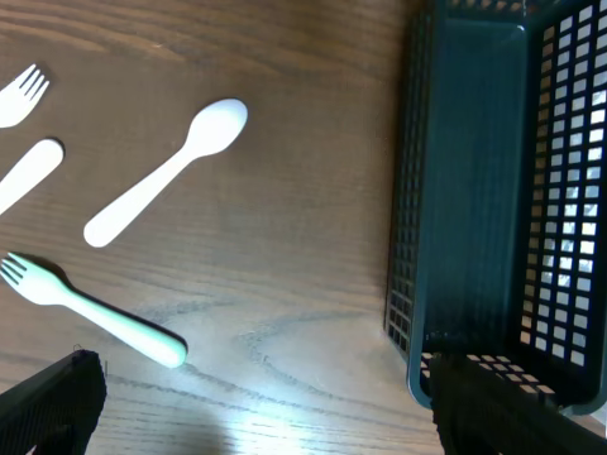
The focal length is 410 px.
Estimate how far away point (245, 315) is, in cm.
32.7
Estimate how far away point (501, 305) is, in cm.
33.3
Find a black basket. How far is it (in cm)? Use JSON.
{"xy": [520, 86], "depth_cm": 32.8}
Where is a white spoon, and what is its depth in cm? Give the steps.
Pixel: (220, 120)
Edges: (95, 246), (241, 102)
Span in the image = sqrt((241 - 95)^2 + (246 - 102)^2) = 205 px
Physical span: about 15.9 cm
Distance from the camera = focal length * physical span / span in the image = 410 * 15.9 / 205 = 31.8 cm
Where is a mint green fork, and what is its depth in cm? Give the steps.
Pixel: (32, 279)
Edges: (1, 265), (182, 361)
Span in the image = sqrt((182 - 1)^2 + (361 - 265)^2) = 205 px
Physical span: about 15.8 cm
Distance from the camera = focal length * physical span / span in the image = 410 * 15.8 / 205 = 31.6 cm
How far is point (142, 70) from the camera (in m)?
0.317
